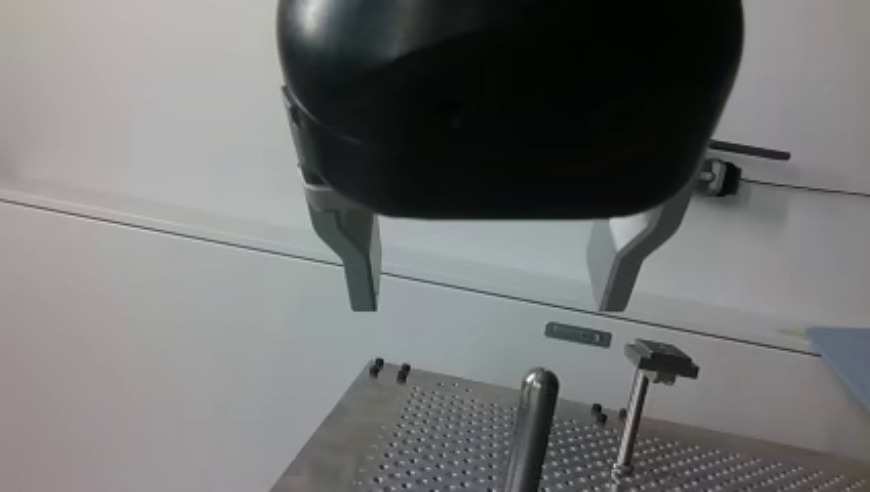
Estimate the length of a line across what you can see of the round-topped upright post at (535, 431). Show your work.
Actual size ≈ 1.1 cm
Endpoints: (515, 427), (549, 434)
Size in the image = sqrt((549 - 515)^2 + (434 - 427)^2) = 35 px
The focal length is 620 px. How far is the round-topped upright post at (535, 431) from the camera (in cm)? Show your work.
Depth = focal length * actual size / size in the image = 620 * 1.1 / 35 = 19.5 cm
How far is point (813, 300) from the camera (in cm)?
131.7
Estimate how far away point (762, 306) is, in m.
1.330
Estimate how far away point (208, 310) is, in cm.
119.4
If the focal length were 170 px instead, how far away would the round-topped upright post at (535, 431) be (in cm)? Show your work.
Depth = focal length * actual size / size in the image = 170 * 1.1 / 35 = 5.3 cm
